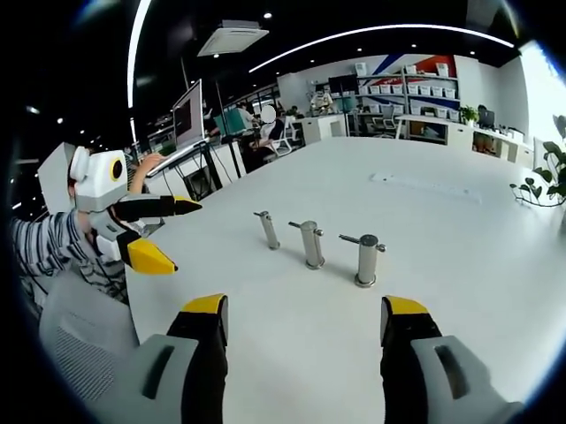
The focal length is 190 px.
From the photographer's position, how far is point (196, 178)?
7.802 ft

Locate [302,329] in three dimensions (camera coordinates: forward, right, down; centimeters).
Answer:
(17.1, 0.9, 11.8)

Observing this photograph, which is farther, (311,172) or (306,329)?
(311,172)

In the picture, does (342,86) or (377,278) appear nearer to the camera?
(377,278)

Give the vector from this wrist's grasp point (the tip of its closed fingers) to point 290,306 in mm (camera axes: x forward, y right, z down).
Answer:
(73, -8, 43)

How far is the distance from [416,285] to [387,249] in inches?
2.86

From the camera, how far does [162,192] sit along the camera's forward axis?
1629mm

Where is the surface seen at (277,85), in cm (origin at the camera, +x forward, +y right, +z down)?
(492.4, -54.7, -419.9)

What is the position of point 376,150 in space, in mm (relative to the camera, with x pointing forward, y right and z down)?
(678, 332, -267)

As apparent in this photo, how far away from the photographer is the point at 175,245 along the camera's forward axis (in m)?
0.356

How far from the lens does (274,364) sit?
0.457ft

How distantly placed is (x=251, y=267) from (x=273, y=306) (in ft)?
0.268

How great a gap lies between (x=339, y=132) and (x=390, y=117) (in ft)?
5.957

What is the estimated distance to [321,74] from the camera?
14.413ft

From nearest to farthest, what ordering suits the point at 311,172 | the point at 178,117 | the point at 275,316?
the point at 275,316, the point at 311,172, the point at 178,117

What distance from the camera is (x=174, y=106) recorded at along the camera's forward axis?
678 millimetres

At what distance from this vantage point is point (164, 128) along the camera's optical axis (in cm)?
356.7

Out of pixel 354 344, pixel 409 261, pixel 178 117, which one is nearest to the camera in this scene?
pixel 354 344

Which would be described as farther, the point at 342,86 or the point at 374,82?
the point at 374,82

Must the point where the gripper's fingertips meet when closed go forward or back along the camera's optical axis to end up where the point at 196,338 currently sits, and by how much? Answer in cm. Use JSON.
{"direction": "back", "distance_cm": 6.6}

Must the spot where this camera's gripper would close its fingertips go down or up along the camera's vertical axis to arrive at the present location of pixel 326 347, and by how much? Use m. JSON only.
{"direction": "down", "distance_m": 0.066}

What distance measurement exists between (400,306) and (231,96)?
6.919 feet

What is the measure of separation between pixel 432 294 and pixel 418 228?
131 mm

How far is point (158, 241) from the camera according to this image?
1.260ft

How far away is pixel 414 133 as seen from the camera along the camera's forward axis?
3.607m

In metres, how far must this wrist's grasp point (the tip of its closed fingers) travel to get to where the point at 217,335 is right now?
0.070

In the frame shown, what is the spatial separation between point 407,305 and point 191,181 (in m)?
2.722
